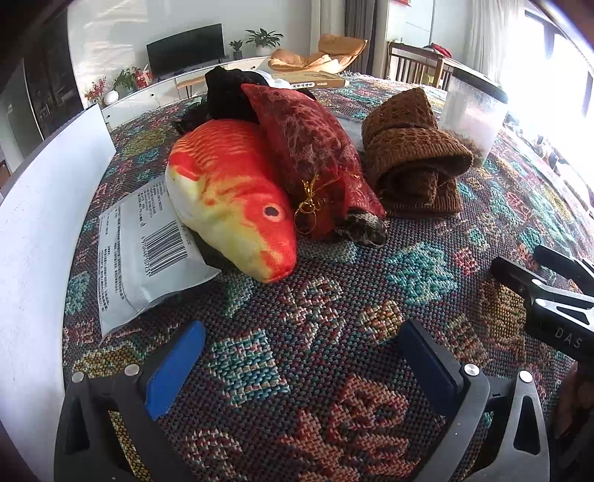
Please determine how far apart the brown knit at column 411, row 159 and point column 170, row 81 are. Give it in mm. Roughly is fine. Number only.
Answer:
2848
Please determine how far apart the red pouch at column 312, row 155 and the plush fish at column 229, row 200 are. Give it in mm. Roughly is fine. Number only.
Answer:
52
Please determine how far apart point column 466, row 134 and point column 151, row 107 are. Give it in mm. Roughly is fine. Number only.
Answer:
2927
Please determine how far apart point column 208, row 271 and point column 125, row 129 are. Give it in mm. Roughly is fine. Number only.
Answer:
491
